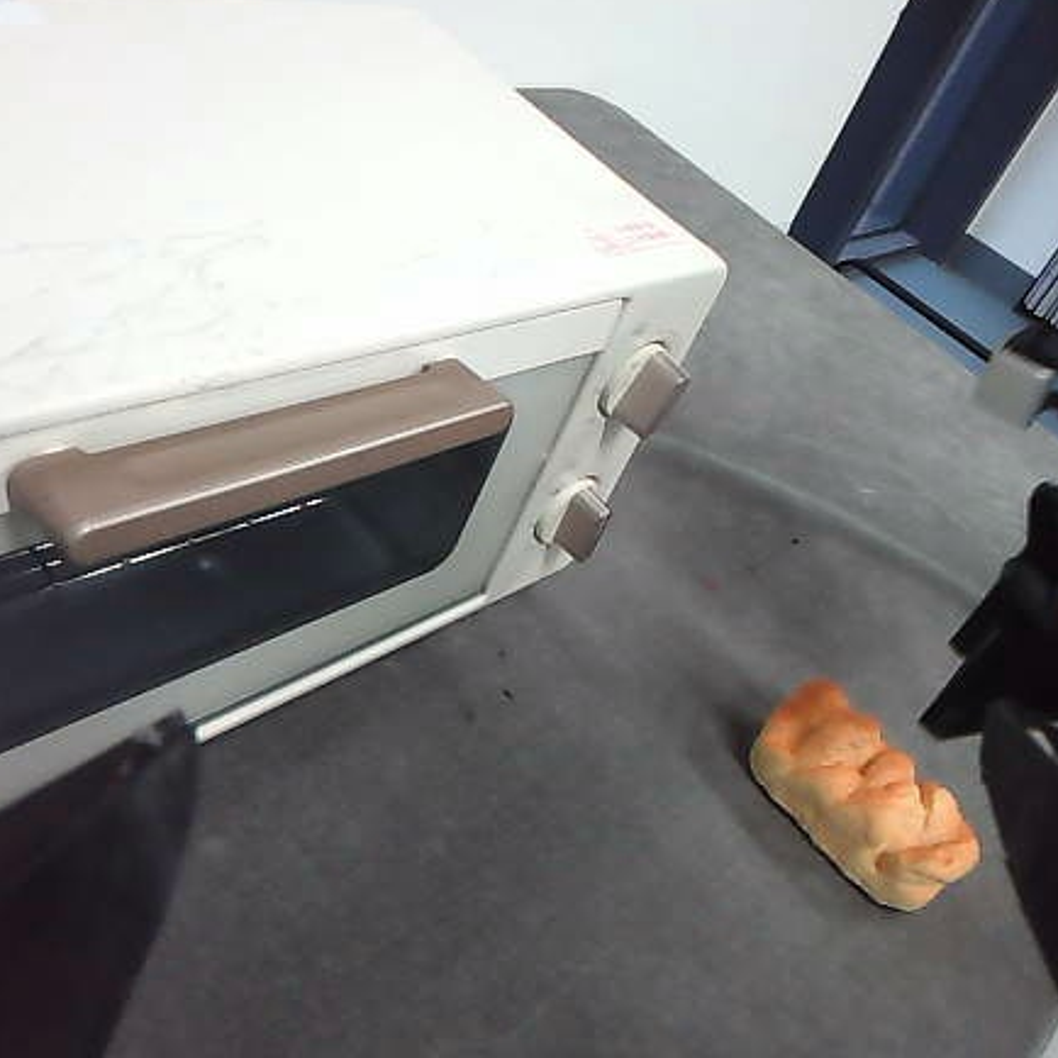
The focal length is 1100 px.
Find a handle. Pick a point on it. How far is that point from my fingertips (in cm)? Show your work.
Where the fingertips would meet: pixel (602, 739), depth ~ 12.3 cm
Handle: pixel (113, 503), depth ~ 24.3 cm
Ahead = object depth - fingertip depth = 24.3 - 12.3 = 12.0 cm
Right of the fingertips ~ -10.6 cm
Down from the fingertips ~ -2.3 cm
Total distance = sqrt(ahead**2 + right**2 + down**2) = sqrt(12.0**2 + (-10.6)**2 + (-2.3)**2) = 16.2 cm
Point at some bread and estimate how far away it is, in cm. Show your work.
Pixel: (898, 837)
Edge pixels: (817, 846), (908, 755)
Span in pixels = sqrt((908 - 817)**2 + (846 - 755)**2) = 129 px
Real span ~ 5.7 cm
Distance from the camera = focal length * real span / span in pixels = 1100 * 5.7 / 129 = 48.6 cm
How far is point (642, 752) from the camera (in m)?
0.50
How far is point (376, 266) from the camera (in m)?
0.33
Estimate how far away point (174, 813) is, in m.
0.12
